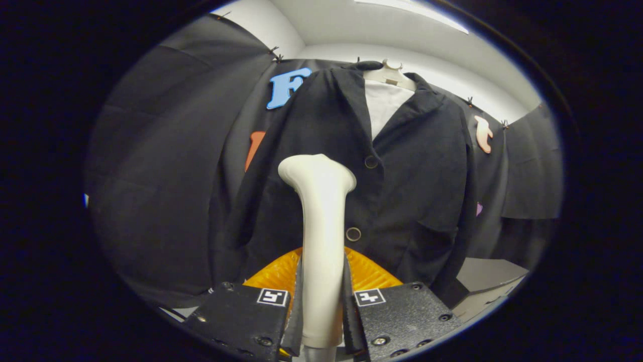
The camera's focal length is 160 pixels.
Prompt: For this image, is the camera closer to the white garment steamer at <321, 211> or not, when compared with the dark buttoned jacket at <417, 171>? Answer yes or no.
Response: Yes.

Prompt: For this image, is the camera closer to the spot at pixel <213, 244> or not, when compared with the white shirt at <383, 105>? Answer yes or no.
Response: No.

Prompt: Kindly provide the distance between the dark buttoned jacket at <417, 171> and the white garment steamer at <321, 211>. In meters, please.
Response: Around 0.183m.

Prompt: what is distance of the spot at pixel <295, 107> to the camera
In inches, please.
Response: Around 11.6in.

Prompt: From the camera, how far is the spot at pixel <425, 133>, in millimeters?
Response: Around 236mm.

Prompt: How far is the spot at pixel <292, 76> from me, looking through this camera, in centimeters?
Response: Around 76.7cm.

